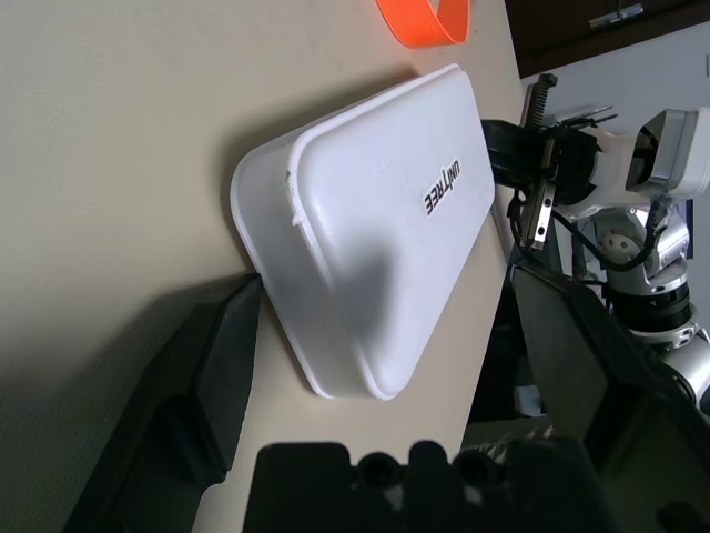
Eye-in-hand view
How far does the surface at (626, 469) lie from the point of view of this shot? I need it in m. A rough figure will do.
0.08 m
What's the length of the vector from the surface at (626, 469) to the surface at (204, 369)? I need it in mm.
80 mm
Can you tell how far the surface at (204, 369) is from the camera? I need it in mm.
86 mm
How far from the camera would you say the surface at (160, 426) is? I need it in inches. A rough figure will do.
3 in
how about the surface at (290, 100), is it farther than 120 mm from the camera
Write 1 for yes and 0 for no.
1
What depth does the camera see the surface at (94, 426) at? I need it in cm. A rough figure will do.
10 cm
